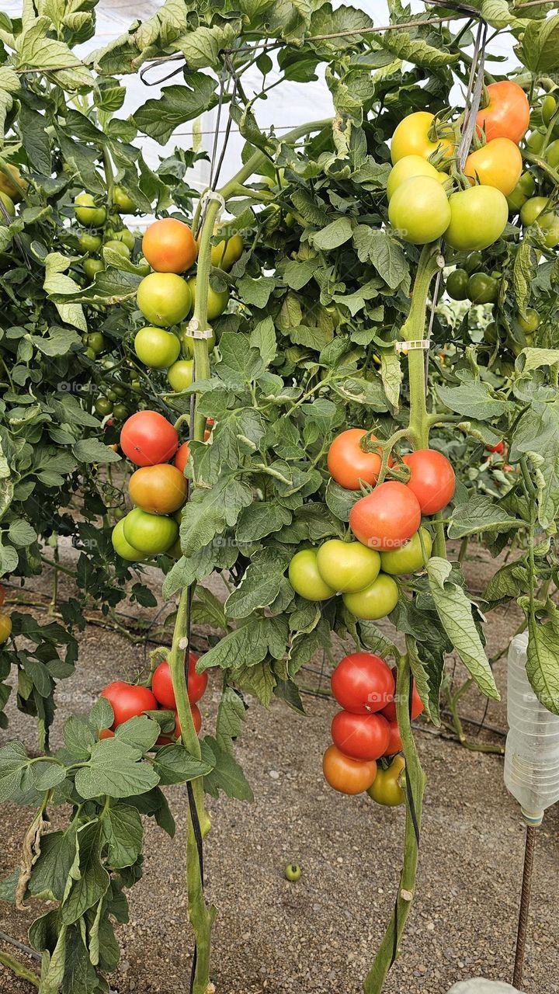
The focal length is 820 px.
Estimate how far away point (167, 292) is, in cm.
96.1
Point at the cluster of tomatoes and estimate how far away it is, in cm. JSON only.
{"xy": [374, 528], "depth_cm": 81.5}
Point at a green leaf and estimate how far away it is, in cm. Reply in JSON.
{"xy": [460, 624], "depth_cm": 81.2}
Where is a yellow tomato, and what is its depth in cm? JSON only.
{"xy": [418, 138], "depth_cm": 87.8}
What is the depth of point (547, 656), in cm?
89.5
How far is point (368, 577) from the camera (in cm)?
85.0
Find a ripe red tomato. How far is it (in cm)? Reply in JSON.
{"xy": [386, 516], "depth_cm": 81.1}
